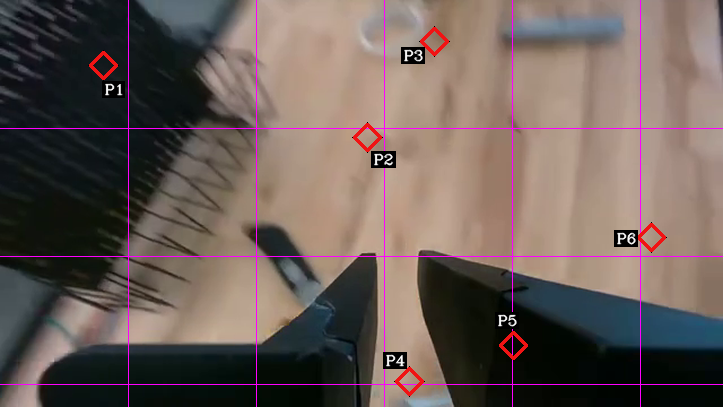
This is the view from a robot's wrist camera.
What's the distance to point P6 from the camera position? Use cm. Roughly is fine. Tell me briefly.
Depth: 36 centimetres.
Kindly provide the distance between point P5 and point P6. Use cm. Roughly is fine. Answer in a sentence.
I'd say 40 centimetres.
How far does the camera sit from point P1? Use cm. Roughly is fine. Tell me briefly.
Close to 39 centimetres.
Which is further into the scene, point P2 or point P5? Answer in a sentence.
Point P2 is further.
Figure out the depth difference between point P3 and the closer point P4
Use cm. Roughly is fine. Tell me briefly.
by 19 centimetres
